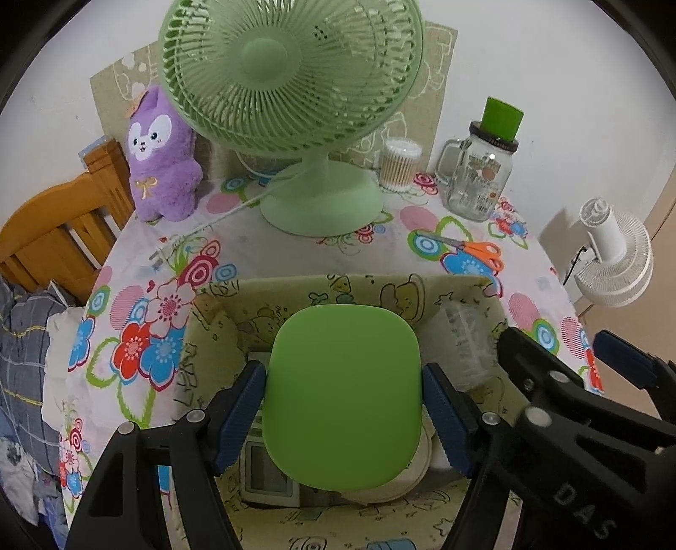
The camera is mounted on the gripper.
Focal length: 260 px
**Question:** Next: the point at column 215, row 225 or the point at column 253, row 123, which is closer to the camera?
**Answer:** point at column 253, row 123

**Question:** Can you tell me which is farther away, the point at column 402, row 138 or the point at column 478, row 321?
**Answer:** point at column 402, row 138

**Question:** What is the direct line distance between the point at column 402, row 138 and the point at column 290, row 502 in metres? Roughly is fine. Leave out the unit.
**Answer:** 0.46

**Question:** depth from camera for the point at column 290, row 502
Give it in metres. Roughly is fine. Leave out the unit.
**Answer:** 0.14

**Question:** For this image, determine the depth of the point at column 472, row 139. Give it in metres. Roughly is fine. Leave out the unit.
**Answer:** 0.27

